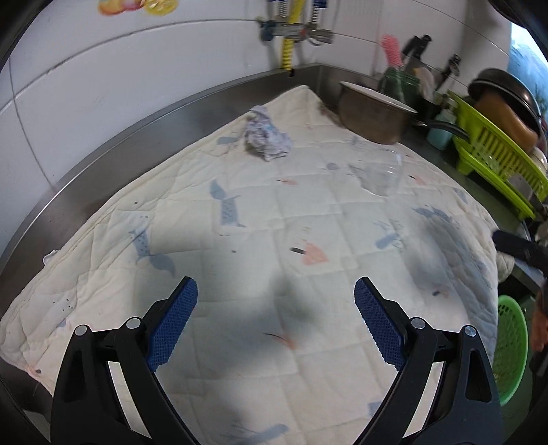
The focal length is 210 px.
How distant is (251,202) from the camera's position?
260 millimetres

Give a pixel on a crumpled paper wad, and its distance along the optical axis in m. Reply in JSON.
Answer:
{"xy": [266, 139], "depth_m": 0.274}

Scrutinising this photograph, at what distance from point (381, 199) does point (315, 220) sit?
11.5 cm

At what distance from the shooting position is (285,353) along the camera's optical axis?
0.506ft

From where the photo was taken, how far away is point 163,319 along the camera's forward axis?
0.07 meters

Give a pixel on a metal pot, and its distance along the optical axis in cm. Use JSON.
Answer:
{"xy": [375, 115], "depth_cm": 34.9}

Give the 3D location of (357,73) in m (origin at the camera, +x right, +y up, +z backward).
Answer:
(0.221, 0.404, -0.440)

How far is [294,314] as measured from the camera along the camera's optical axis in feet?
0.58

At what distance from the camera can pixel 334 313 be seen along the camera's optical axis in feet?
0.58

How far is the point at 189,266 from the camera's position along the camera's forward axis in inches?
7.85

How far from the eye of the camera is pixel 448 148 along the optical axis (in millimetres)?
437

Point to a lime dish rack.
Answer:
(497,157)

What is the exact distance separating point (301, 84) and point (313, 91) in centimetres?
8.7

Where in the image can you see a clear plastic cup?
[380, 173]

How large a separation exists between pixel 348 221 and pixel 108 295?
11.48 inches

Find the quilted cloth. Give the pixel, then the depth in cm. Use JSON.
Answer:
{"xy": [260, 240], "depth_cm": 22.6}

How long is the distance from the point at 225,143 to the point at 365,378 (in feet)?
1.09

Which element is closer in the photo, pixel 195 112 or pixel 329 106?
pixel 195 112

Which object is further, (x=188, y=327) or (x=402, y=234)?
(x=402, y=234)

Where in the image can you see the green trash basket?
(510,346)

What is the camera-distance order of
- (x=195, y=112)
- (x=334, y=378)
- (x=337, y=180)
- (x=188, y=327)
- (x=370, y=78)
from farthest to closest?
1. (x=370, y=78)
2. (x=337, y=180)
3. (x=195, y=112)
4. (x=188, y=327)
5. (x=334, y=378)

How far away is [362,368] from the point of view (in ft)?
0.47

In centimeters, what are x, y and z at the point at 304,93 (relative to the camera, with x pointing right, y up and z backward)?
(6.7, 29.6, -42.3)
